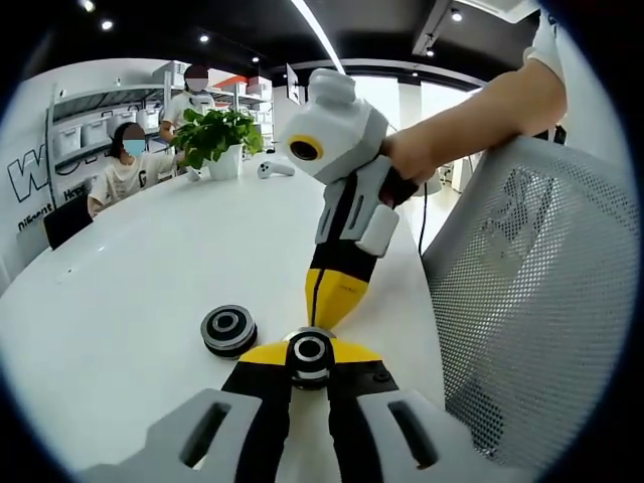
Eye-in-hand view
the spot at pixel (310,341) depth estimate: 11.8 cm
the spot at pixel (348,343) vs the spot at pixel (308,302) nearer: the spot at pixel (348,343)
Distance (the spot at pixel (465,376), the spot at pixel (353,69)): 610.3 cm
depth order the spot at pixel (353,69) vs the spot at pixel (465,376) - farther: the spot at pixel (353,69)
depth to the spot at pixel (341,127): 12.6 cm
depth to the spot at pixel (430,393): 9.9 cm
the spot at pixel (430,393) distance from the spot at pixel (308,302): 11.3 cm
